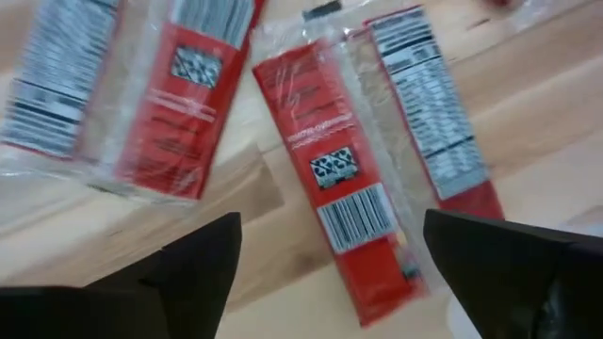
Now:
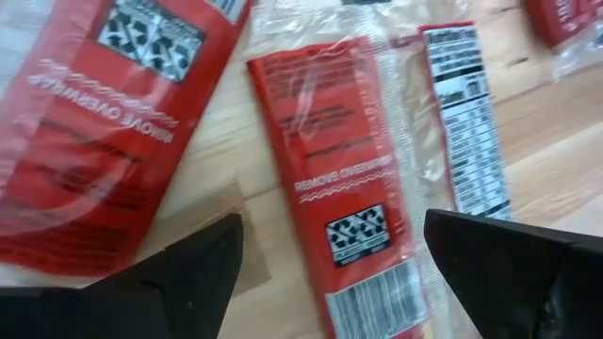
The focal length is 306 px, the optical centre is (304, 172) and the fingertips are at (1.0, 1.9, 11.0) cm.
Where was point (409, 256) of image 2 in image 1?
[376, 182]
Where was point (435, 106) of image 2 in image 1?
[385, 74]
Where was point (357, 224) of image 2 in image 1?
[332, 160]
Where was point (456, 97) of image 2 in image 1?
[403, 64]
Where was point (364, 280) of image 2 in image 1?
[342, 198]
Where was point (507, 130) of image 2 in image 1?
[468, 81]
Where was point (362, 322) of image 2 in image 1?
[344, 226]
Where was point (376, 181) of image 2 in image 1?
[342, 130]
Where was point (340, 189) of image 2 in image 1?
[316, 138]
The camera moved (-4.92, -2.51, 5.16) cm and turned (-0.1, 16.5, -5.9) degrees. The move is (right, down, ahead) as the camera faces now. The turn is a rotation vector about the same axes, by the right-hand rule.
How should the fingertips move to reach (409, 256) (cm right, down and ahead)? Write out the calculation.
In image 1: (376, 182)
Lens distortion: small
Without the rotation = (376, 182) rotated by (0.1, -16.5, 5.9) degrees = (285, 184)
Shift in x = 285 - 409 = -124 px
Pixels from centre = 285 - 304 = -19 px
Depth = (focal length · move right - pixels from centre · move ahead) / shift = (306 · (-4.92) - (-19) · 5.16) / (-124) = (-1505.52 - (-98.04)) / (-124) = -1407.48 / (-124) = 11.4 cm
Right of the camera = (x - centre x) · depth / focal length = (409 - 304) · 11.4 / 306 = 3.9 cm
Down from the camera = (y - centre y) · depth / focal length = (256 - 172) · 11.4 / 306 = 3.1 cm
From the fingertips = (right, down, depth) - fingertips = (3.9, 3.1, 11.4) - (1.0, 1.9, 11.0) = (2.9, 1.2, 0.4) cm
Between the fingers? maybe
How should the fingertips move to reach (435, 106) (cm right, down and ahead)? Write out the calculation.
In image 1: (385, 74)
Lens distortion: small
Without the rotation = (385, 74) rotated by (0.1, -16.5, 5.9) degrees = (304, 81)
Shift in x = 304 - 435 = -131 px
Pixels from centre = 304 - 304 = 0 px
Depth = (focal length · move right - pixels from centre · move ahead) / shift = (306 · (-4.92) - 0 · 5.16) / (-131) = (-1505.52 - 0) / (-131) = -1505.52 / (-131) = 11.5 cm
Right of the camera = (x - centre x) · depth / focal length = (435 - 304) · 11.5 / 306 = 4.9 cm
Down from the camera = (y - centre y) · depth / focal length = (106 - 172) · 11.5 / 306 = -2.5 cm
From the fingertips = (right, down, depth) - fingertips = (4.9, -2.5, 11.5) - (1.0, 1.9, 11.0) = (3.9, -4.4, 0.5) cm
Between the fingers? no
